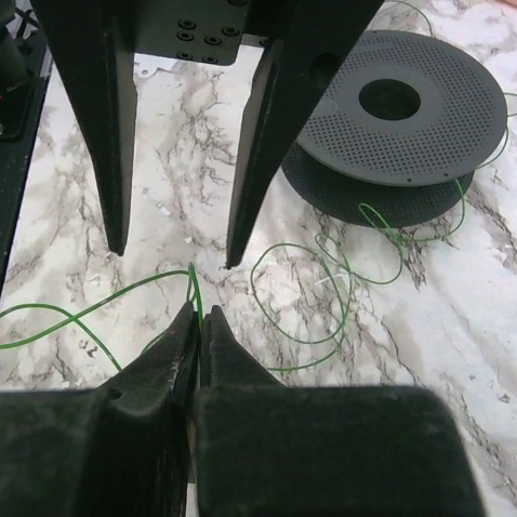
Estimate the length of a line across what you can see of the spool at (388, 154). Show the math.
True span ≈ 20.1 cm
Opposite edges: (347, 221), (456, 47)
Span in pixels = √((456 − 347)² + (221 − 47)²) = 205 px
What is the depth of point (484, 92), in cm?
37.9
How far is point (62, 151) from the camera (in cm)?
47.5
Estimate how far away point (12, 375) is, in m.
0.356
